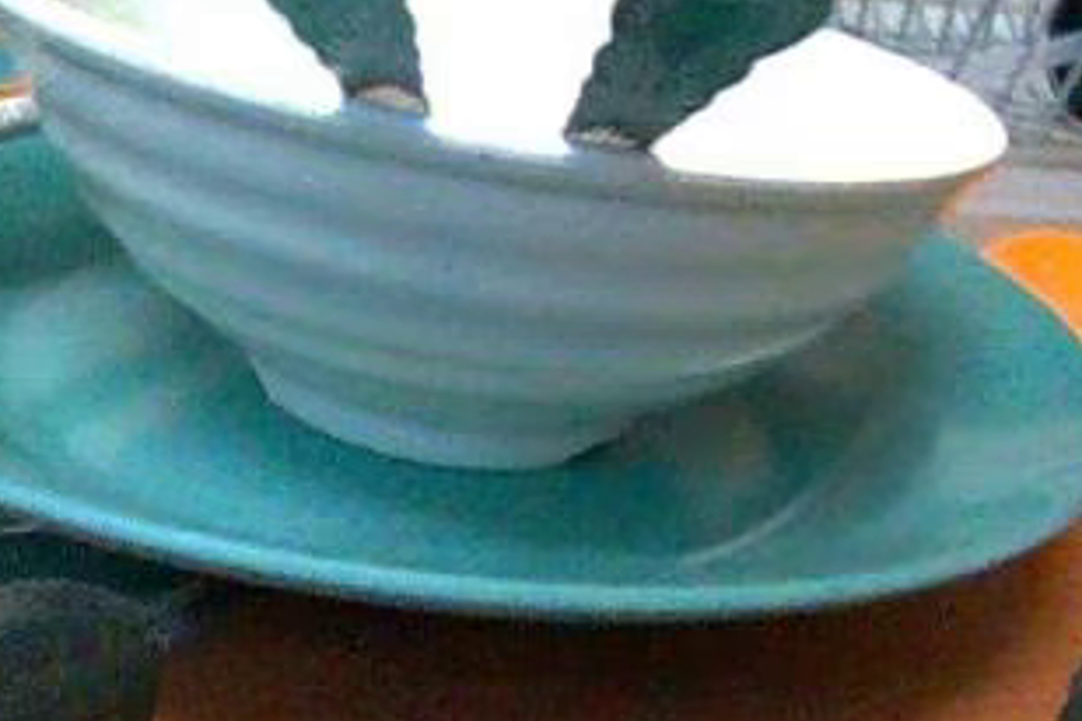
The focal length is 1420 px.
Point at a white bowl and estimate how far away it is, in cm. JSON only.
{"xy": [456, 288], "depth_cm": 17.2}
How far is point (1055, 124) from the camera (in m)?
0.463
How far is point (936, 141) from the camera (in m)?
0.220
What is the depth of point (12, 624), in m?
0.087
